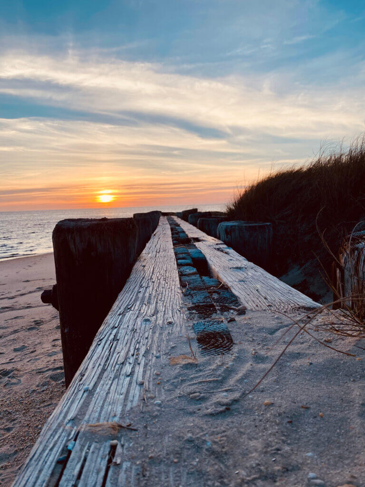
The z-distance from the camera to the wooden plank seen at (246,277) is 191 cm.
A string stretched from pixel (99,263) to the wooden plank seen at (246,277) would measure 73 cm.
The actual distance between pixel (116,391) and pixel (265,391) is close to 40 cm.
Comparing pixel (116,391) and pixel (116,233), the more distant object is pixel (116,233).
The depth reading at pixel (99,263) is 179 cm.
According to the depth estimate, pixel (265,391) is 102 cm from the camera.
